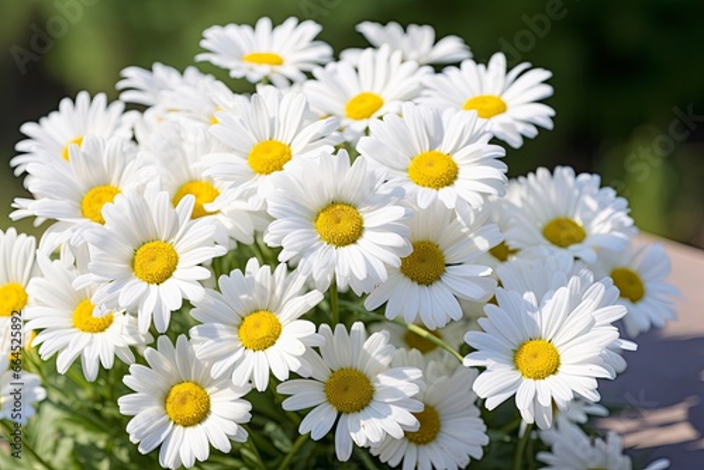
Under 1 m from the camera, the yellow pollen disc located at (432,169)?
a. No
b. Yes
b
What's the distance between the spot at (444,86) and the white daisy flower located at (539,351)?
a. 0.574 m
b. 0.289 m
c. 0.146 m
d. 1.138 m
c
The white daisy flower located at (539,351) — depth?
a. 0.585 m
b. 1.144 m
a
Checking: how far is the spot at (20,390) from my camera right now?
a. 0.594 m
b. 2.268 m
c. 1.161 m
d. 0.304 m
a
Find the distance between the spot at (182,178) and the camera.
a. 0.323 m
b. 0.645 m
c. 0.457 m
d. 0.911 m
b
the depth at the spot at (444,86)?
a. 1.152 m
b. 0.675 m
b
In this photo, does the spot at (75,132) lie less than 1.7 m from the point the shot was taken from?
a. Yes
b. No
a
